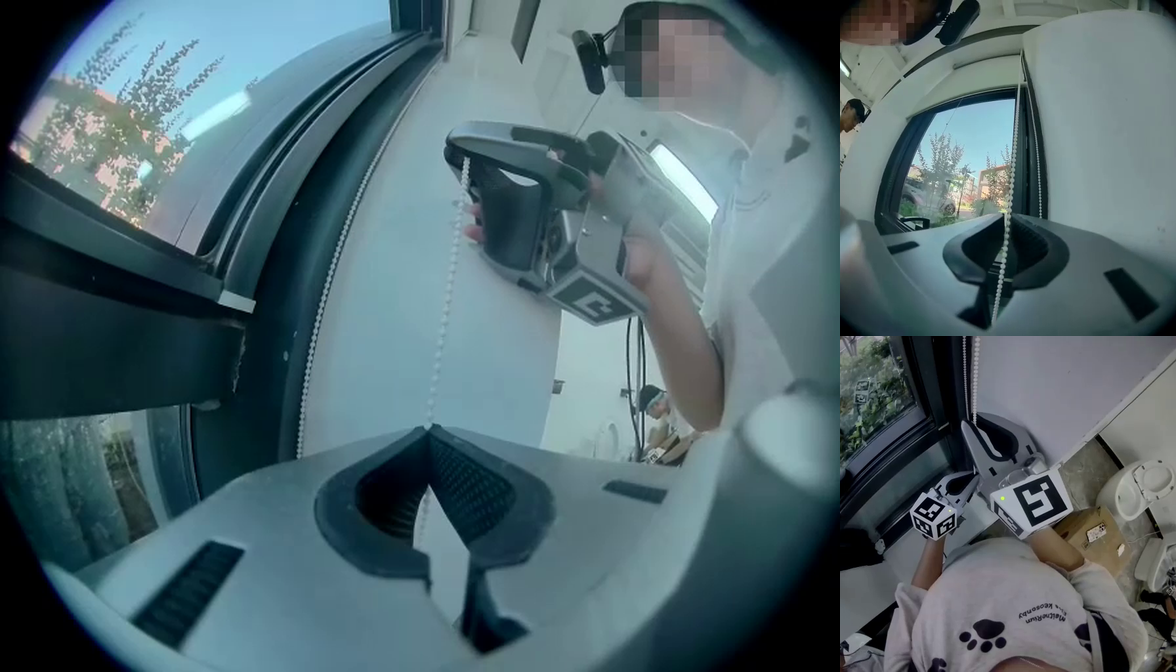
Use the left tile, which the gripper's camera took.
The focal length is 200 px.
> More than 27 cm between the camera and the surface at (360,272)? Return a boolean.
false
